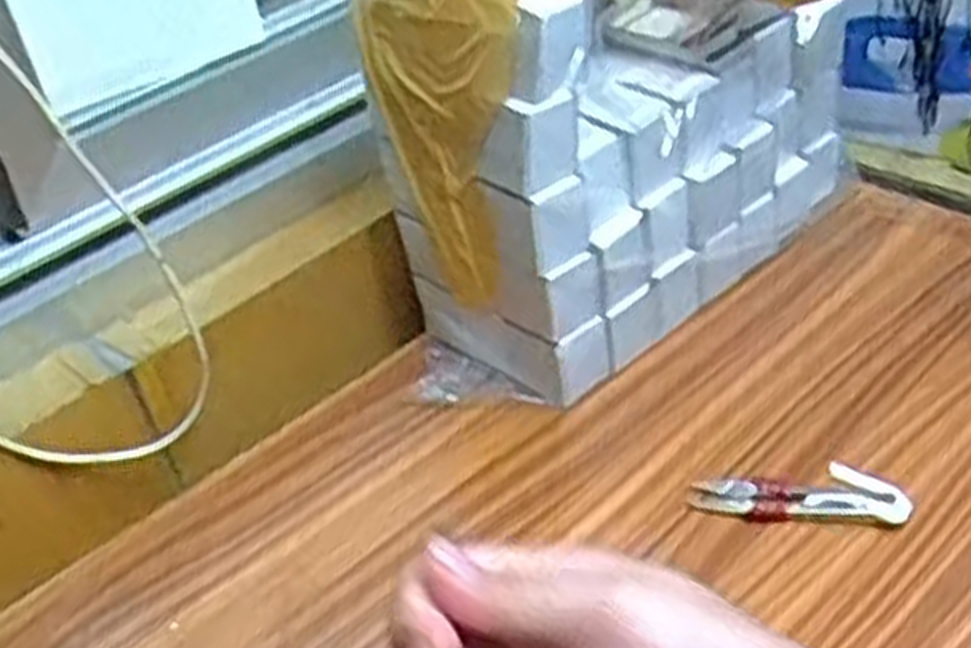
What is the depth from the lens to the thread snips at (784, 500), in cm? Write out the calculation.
Opposite edges: (689, 492), (912, 501)
Actual size across the view ≈ 11.2 cm
Size in the image = sqrt((912 - 689)^2 + (501 - 492)^2) = 223 px
Focal length ≈ 1240 px
Distance from the camera = focal length * actual size / size in the image = 1240 * 11.2 / 223 = 62.3 cm
